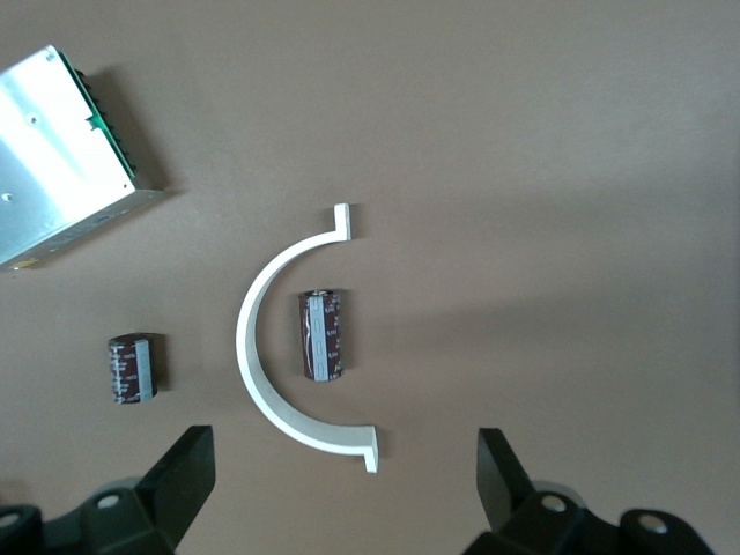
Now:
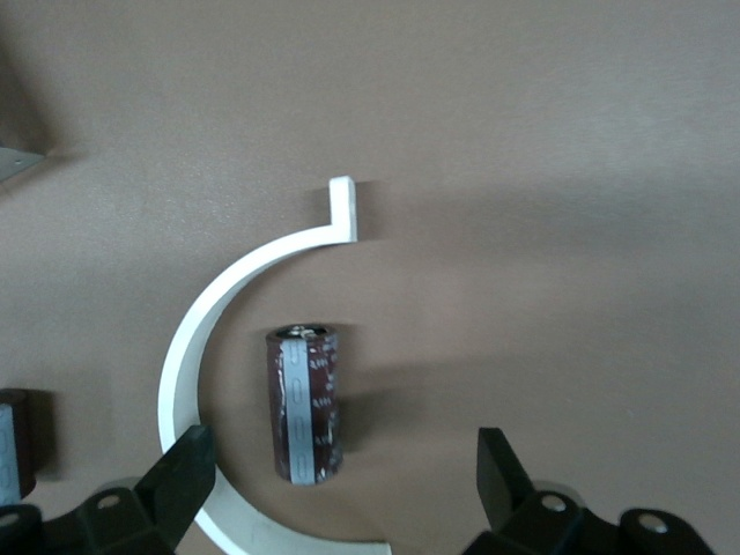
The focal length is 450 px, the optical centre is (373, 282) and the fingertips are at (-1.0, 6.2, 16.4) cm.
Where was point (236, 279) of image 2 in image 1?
[279, 265]
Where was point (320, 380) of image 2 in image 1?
[331, 320]
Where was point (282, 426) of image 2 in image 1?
[309, 347]
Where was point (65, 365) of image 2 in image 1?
[174, 318]
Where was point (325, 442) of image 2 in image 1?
[334, 356]
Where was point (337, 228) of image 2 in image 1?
[339, 232]
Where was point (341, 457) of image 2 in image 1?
[343, 367]
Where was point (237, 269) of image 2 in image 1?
[279, 259]
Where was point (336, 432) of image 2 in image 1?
[341, 350]
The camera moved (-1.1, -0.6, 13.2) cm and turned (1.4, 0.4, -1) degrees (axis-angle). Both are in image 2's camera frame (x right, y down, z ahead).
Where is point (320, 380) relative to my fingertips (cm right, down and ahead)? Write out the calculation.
Match in image 1: (331, 320)
Lens distortion: small
Without the rotation = (331, 320) rotated by (-1.4, -0.4, 1) degrees = (327, 330)
Disparity in y = 330 - 380 = -50 px
Pixels from centre = 330 - 282 = 48 px
Depth = (focal length × move down - pixels from centre × move ahead) / disparity = (450 × (-0.6) - 48 × 13.2) / (-50) = (-270 - 633.6) / (-50) = -903.6 / (-50) = 18.1 cm
Right of the camera = (x - centre x) × depth / focal length = (320 - 373) × 18.1 / 450 = -2.1 cm
Down from the camera = (y - centre y) × depth / focal length = (380 - 282) × 18.1 / 450 = 3.9 cm
From the fingertips = (right, down, depth) - fingertips = (-2.1, 3.9, 18.1) - (-1.0, 6.2, 16.4) = (-1.1, -2.3, 1.7) cm
If I closed now, would that point be between the fingertips? no
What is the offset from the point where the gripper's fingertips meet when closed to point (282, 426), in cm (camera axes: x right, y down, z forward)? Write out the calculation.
Match in image 1: (309, 347)
Lens distortion: small
Without the rotation = (309, 347) rotated by (-1.4, -0.4, 1) degrees = (304, 357)
Disparity in y = 357 - 426 = -69 px
Pixels from centre = 357 - 282 = 75 px
Depth = (focal length × move down - pixels from centre × move ahead) / disparity = (450 × (-0.6) - 75 × 13.2) / (-69) = (-270 - 990) / (-69) = -1260 / (-69) = 18.3 cm
Right of the camera = (x - centre x) × depth / focal length = (282 - 373) × 18.3 / 450 = -3.7 cm
Down from the camera = (y - centre y) × depth / focal length = (426 - 282) × 18.3 / 450 = 5.9 cm
From the fingertips = (right, down, depth) - fingertips = (-3.7, 5.9, 18.3) - (-1.0, 6.2, 16.4) = (-2.7, -0.3, 1.9) cm
If I closed now, would that point be between the fingertips? no
